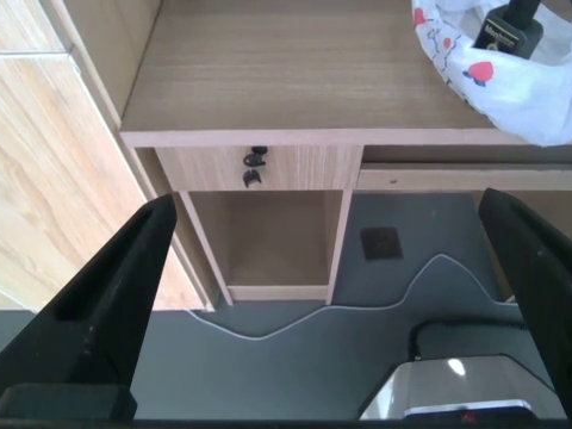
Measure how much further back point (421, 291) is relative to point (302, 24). 489 mm
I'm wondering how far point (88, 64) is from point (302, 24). 340 mm
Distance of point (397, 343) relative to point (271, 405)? 366 mm
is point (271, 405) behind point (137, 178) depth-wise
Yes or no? Yes
